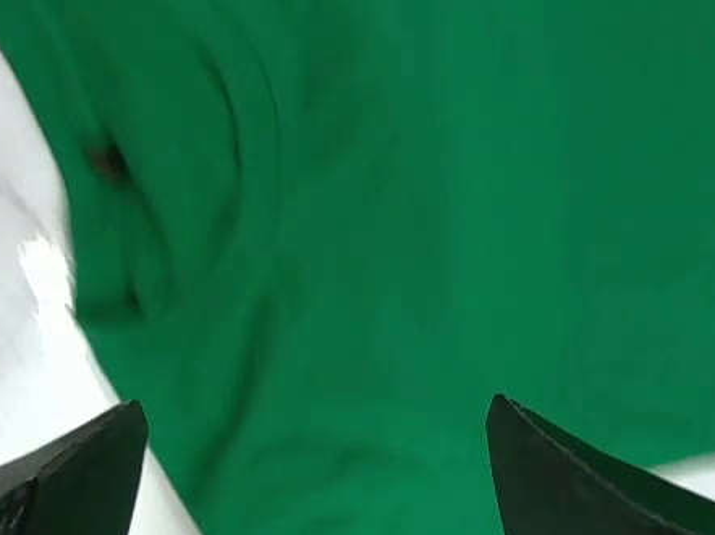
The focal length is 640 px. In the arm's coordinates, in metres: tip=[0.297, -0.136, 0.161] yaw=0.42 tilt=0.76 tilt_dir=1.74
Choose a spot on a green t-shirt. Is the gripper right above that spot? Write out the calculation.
Green t-shirt: at (442, 176)
Spot straight below the gripper: (240, 332)
Error right in the image: about 0.096 m
Error up in the image: about 0.072 m
Image right, in the arm's axes = (cos(yaw), sin(yaw)) = (cos(0.42), sin(0.42)) = (0.913, 0.408)
Image up, in the arm's axes = (-sin(yaw), cos(yaw)) = (-0.408, 0.913)
Move = error right * image right + error up * image up = 0.096 * (0.913, 0.408) + 0.072 * (-0.408, 0.913) = (0.058, 0.105) m
Goal = tip + move = (0.297, -0.136) + (0.058, 0.105) = (0.355, -0.031) m
Distance to move = sqrt(0.058^2 + 0.105^2) = 0.120 m
Lined up (within 0.02 m)? 0.120 >= 0.02, so no
